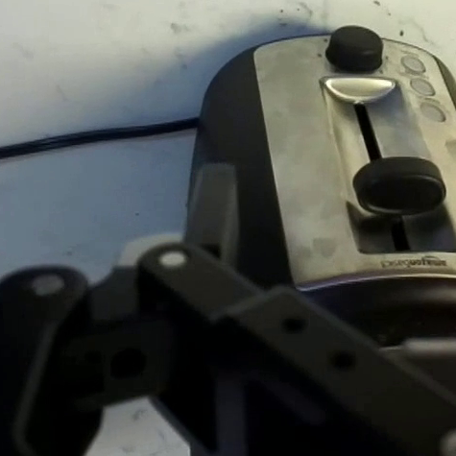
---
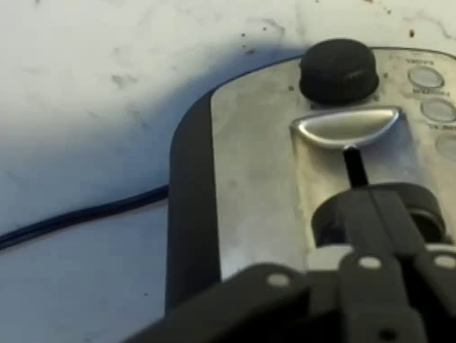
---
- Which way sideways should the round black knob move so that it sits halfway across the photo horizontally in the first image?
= left
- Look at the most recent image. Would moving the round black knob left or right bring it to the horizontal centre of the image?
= left
